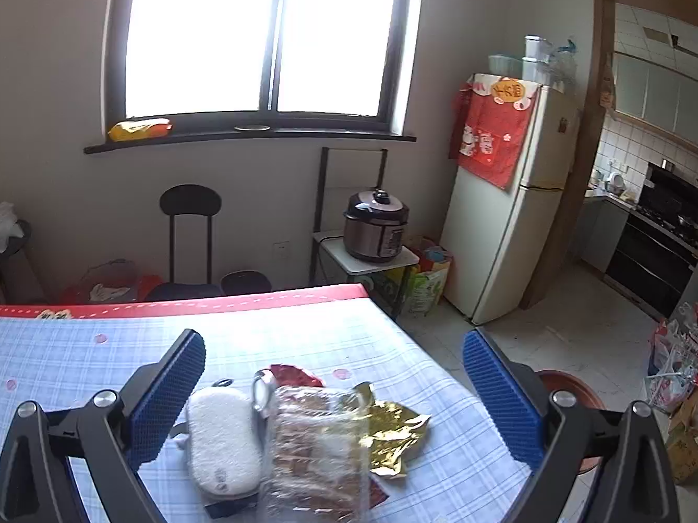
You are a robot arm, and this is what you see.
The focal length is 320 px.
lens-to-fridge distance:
1.419 metres
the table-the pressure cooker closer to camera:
the table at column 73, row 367
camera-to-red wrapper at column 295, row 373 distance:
0.428 metres
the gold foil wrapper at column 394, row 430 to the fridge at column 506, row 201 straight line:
1.363 metres
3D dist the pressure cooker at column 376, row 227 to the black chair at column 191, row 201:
0.730 metres
